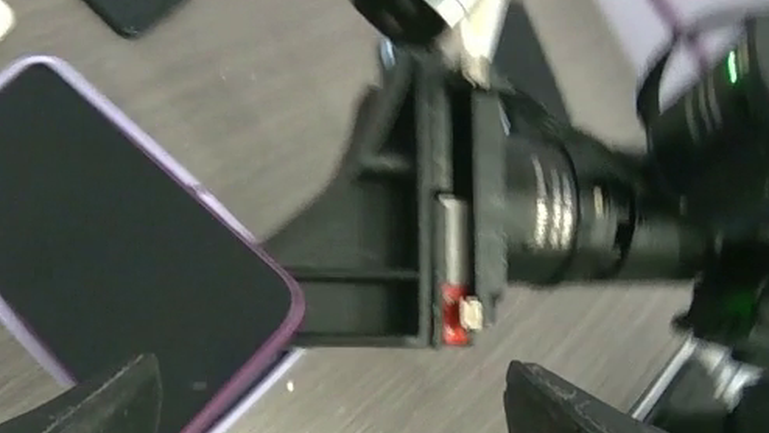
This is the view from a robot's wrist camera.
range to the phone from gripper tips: 11.9 cm.
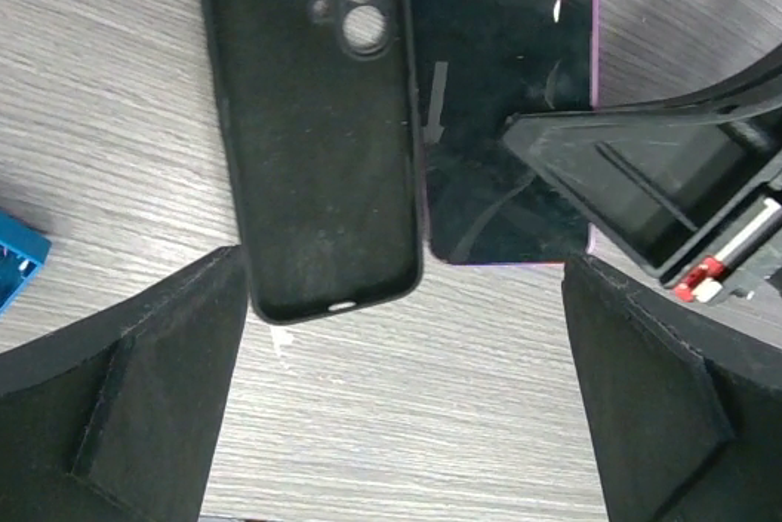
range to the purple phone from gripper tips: 13.1 cm.
